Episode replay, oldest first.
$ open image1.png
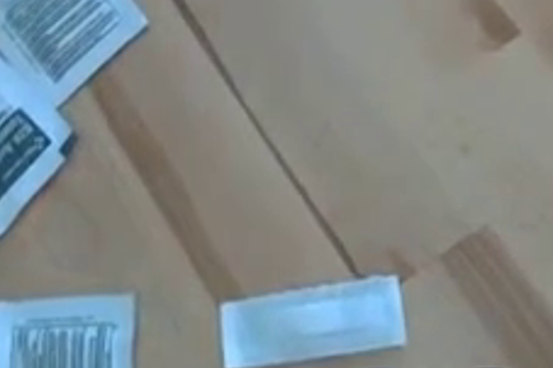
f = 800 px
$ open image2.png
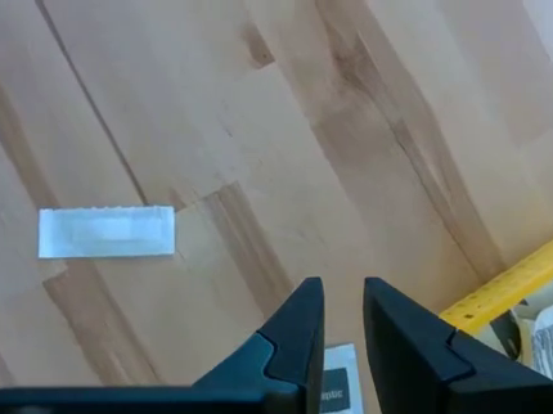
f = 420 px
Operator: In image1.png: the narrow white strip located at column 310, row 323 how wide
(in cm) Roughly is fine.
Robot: Roughly 2 cm
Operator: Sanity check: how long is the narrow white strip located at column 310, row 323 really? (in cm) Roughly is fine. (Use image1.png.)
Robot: Roughly 6 cm
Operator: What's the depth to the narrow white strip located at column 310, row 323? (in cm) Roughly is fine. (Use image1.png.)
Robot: Roughly 25 cm
